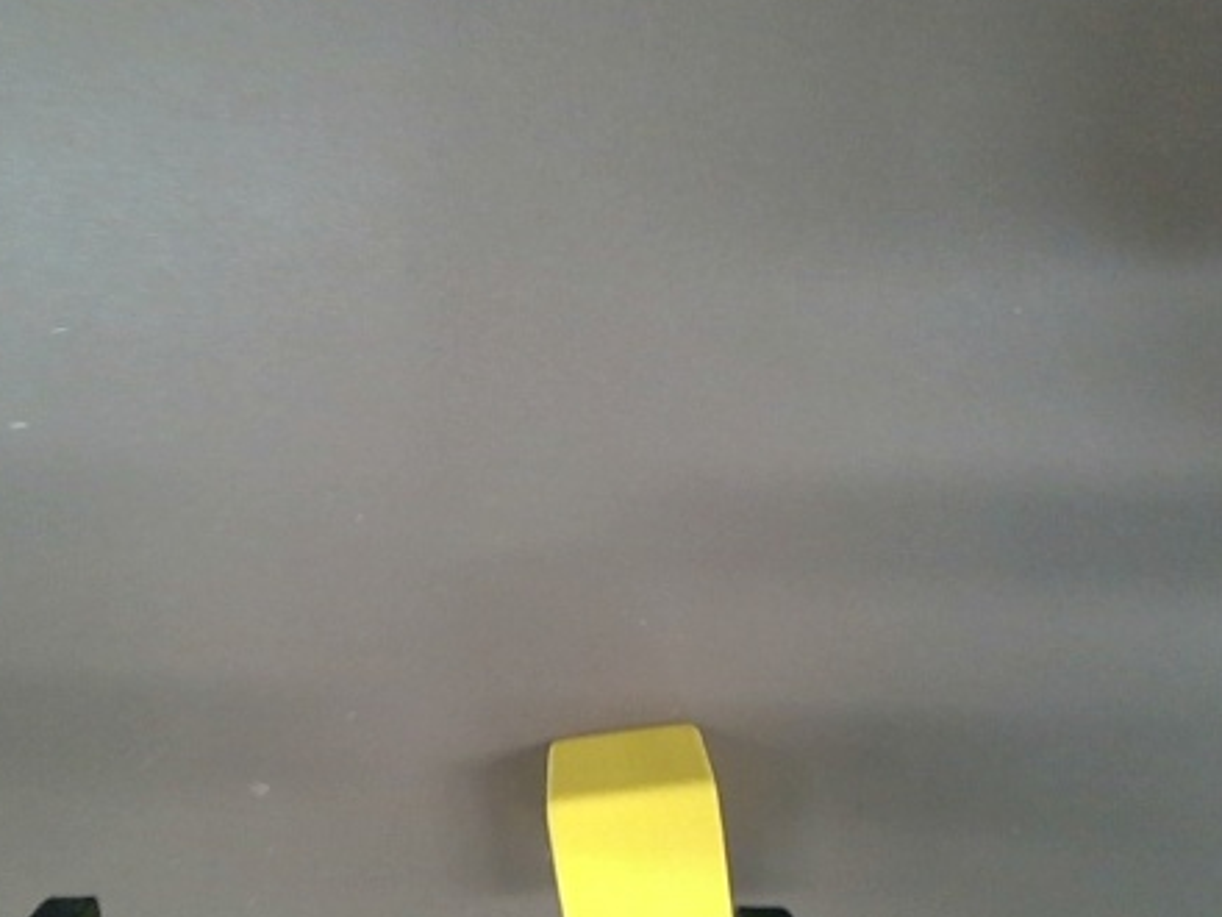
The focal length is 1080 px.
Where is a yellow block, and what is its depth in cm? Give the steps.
Location: (637, 835)
Endpoints: (554, 849), (719, 828)
Apparent size = sqrt((719 - 554)^2 + (849 - 828)^2) = 166 px
Real size ≈ 4.7 cm
Distance = focal length * real size / apparent size = 1080 * 4.7 / 166 = 30.6 cm
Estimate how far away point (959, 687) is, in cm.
34.1
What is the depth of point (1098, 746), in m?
0.342
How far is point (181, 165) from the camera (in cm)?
32.4
